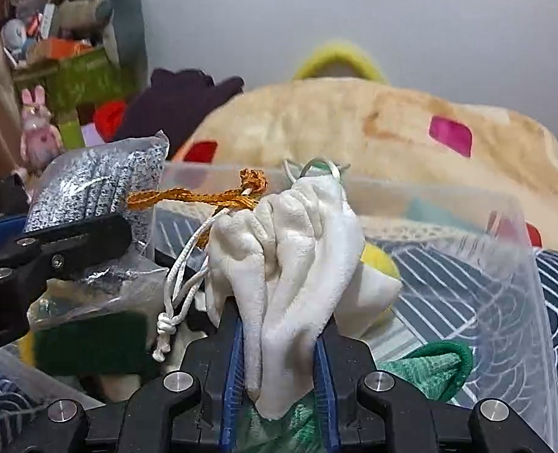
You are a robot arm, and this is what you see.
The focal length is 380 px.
Prompt: Is it the point at (105, 122) or the spot at pixel (87, 349) that's farther from the camera?
Response: The point at (105, 122)

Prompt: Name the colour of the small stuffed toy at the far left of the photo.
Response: Pink

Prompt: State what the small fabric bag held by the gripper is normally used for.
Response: Holding small items

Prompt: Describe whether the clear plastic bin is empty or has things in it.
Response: The clear bin has several things in it.

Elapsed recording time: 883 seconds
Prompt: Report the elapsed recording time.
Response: The elapsed recording time is 883 seconds.

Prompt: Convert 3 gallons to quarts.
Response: 12 quarts

